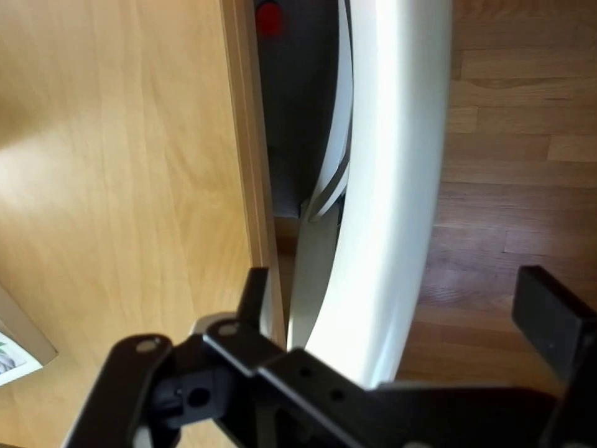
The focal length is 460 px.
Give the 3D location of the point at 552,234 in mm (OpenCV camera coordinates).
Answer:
(576, 25, 1021)

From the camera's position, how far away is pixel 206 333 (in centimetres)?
11.3

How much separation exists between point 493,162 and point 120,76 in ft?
2.837

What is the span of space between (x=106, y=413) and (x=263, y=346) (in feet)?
0.116

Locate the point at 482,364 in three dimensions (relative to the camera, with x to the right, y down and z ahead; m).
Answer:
(0.496, 0.377, 1.212)

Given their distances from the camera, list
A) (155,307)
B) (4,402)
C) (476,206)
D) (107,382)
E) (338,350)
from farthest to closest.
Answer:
(476,206), (4,402), (155,307), (338,350), (107,382)

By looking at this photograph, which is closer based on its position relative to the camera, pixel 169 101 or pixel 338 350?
pixel 338 350

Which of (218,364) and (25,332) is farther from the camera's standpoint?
(25,332)

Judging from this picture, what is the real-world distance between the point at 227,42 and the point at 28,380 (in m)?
0.446

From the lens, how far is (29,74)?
352 millimetres

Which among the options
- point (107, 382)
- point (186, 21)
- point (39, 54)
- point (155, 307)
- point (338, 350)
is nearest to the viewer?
point (107, 382)

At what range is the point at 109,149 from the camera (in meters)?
0.362

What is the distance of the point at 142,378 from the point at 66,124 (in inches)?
12.77

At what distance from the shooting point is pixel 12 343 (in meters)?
0.452

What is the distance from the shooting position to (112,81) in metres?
0.336

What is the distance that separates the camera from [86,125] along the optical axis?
1.173ft

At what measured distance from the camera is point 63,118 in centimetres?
36.1

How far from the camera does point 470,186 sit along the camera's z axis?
1.030m

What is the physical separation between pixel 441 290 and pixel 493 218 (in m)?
0.233

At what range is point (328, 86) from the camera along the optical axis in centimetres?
55.8

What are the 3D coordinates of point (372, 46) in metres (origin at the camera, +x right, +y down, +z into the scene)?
(0.023, -0.054, 0.140)

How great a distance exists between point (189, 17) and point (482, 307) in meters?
1.060

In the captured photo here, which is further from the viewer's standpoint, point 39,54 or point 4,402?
point 4,402
